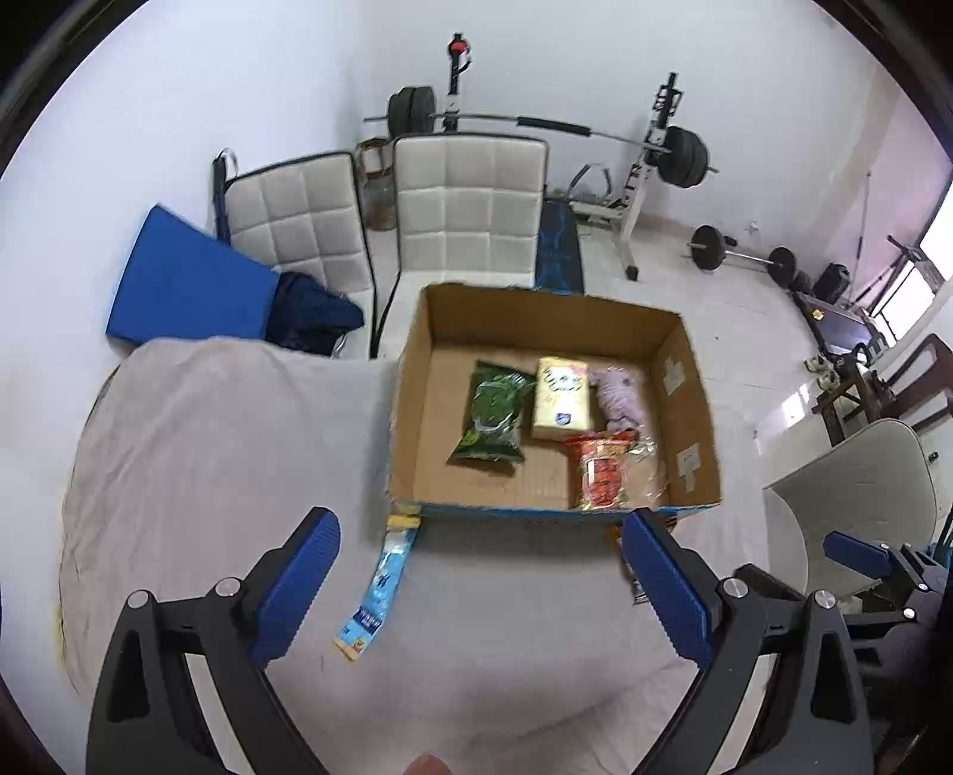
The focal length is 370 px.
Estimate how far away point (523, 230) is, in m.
0.89
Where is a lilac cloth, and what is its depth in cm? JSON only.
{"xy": [620, 397], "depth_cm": 40.8}
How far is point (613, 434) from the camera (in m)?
0.40
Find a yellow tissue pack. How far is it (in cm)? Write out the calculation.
Position in the image: (561, 398)
Endpoints: (561, 441), (565, 359)
Size in pixels = sqrt((565 - 561)^2 + (441 - 359)^2) = 82 px
True size ≈ 9.8 cm
Depth = focal length * true size / size in pixels = 370 * 9.8 / 82 = 44.2 cm
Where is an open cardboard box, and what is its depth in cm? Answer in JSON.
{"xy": [411, 418], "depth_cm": 38.2}
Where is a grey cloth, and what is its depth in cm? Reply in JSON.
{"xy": [209, 448], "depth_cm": 39.3}
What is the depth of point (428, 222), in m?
0.88
